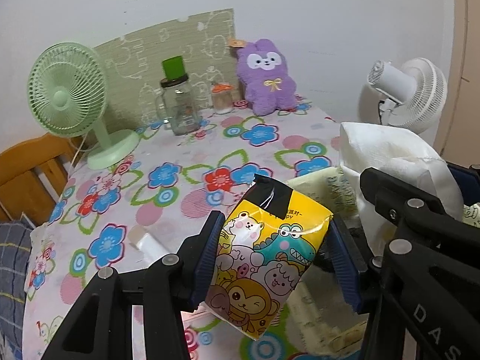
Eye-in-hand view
(1) For the purple plush rabbit seen at x=262, y=68, is its width over 20 cm?
(a) Yes
(b) No
Solution: (b)
(2) Compute the depth of the purple plush rabbit seen at x=262, y=68 in camera coordinates.
(a) 101 cm
(b) 55 cm
(c) 185 cm
(d) 338 cm
Solution: (b)
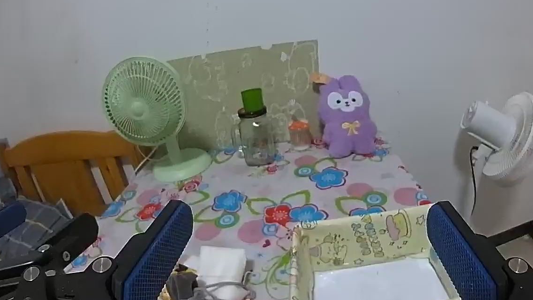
(3) For the purple plush seen at x=343, y=101, is its width over 16 cm?
(a) Yes
(b) No
Solution: (b)
(4) Compute the depth of the white fan seen at x=513, y=135 in camera coordinates.
(a) 186 cm
(b) 111 cm
(c) 66 cm
Solution: (c)
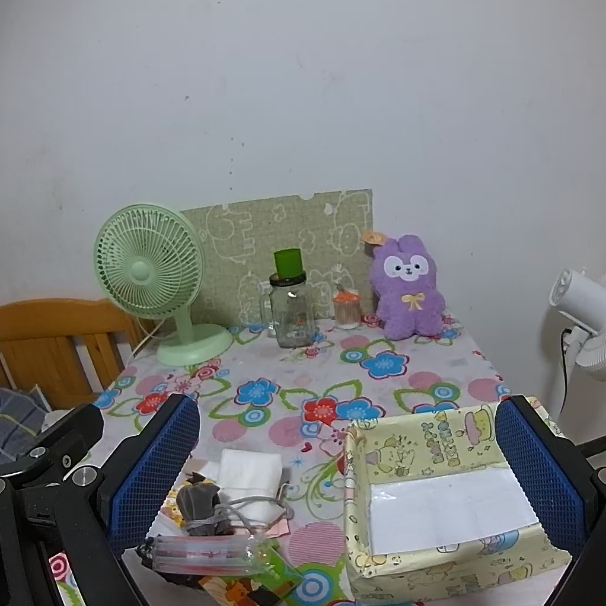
(5) Compute the depth of the purple plush seen at x=403, y=270 in camera coordinates.
(a) 158 cm
(b) 33 cm
(c) 72 cm
(d) 346 cm
Solution: (c)
